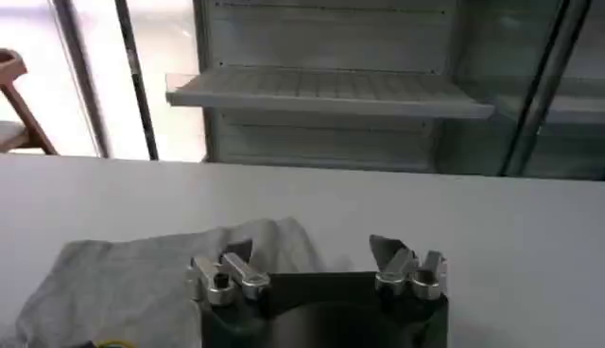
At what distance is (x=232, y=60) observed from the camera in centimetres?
117.0

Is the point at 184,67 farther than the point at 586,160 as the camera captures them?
Yes

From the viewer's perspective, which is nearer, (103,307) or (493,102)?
(103,307)

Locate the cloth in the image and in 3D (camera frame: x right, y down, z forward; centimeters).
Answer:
(132, 280), at (-11.5, 6.6, 20.6)

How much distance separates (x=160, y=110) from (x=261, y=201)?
1.43 metres

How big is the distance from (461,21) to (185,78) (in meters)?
0.93

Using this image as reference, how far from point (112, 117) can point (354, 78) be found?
126.2 centimetres

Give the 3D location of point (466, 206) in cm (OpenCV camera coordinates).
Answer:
(15.3, 2.5, 29.7)

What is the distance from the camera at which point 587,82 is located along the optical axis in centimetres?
89.1

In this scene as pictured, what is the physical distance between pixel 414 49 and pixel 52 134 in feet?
6.05

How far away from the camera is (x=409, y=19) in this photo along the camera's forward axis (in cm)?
107.2

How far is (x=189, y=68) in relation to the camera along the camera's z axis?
140.0 cm

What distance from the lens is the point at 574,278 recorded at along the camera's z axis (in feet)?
0.72

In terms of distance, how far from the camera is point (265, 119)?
1253mm

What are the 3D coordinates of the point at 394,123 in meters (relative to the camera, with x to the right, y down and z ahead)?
(0.345, -0.220, 1.220)

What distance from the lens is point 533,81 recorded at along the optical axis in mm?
718

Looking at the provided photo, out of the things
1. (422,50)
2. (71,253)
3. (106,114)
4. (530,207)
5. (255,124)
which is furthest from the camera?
(106,114)

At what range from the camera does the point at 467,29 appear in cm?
102.9
